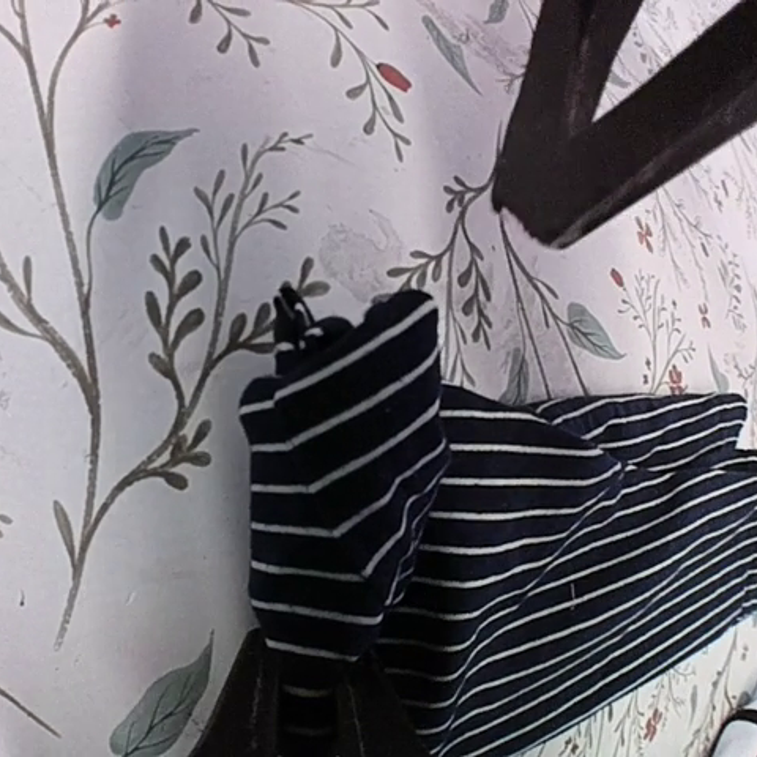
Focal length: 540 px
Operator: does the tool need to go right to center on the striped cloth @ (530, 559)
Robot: yes
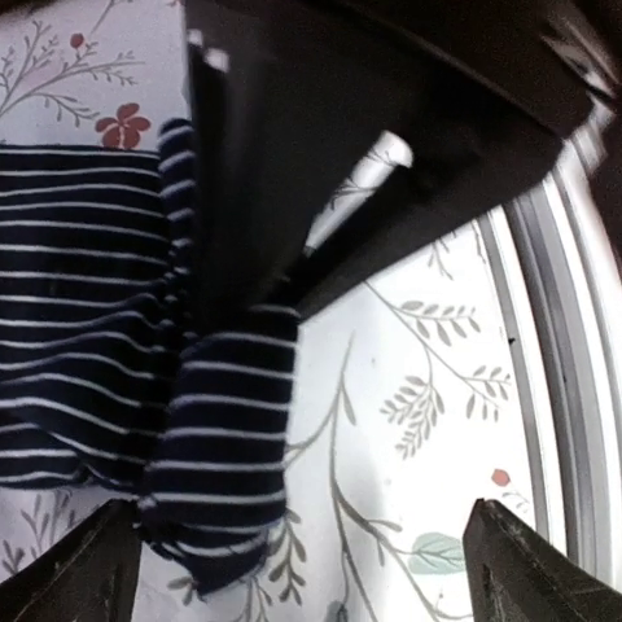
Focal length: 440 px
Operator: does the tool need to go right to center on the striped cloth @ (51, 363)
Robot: no
